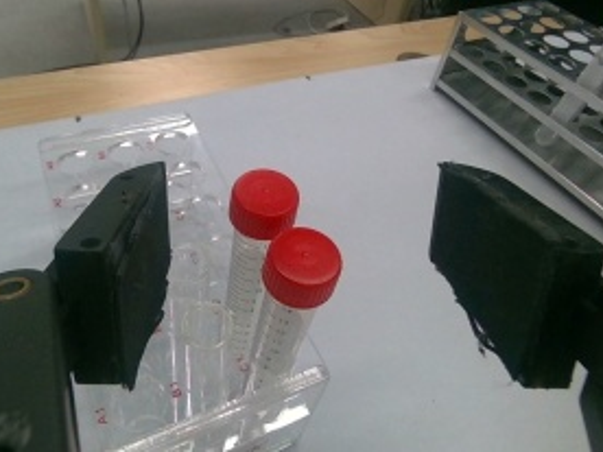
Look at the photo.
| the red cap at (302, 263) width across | 0.019 metres. |
